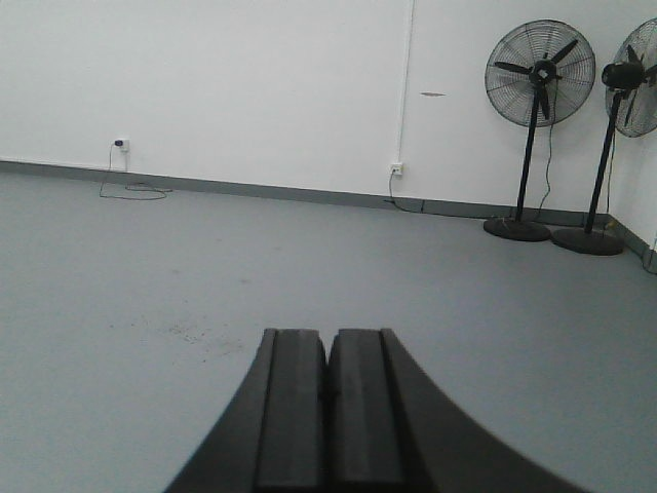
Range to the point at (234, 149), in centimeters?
368.0 cm.
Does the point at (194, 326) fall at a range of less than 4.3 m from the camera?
Yes.
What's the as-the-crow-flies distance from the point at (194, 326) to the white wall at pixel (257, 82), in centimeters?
203.9 cm.
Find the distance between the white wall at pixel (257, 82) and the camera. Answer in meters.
3.488 m.
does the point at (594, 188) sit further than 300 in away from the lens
No.
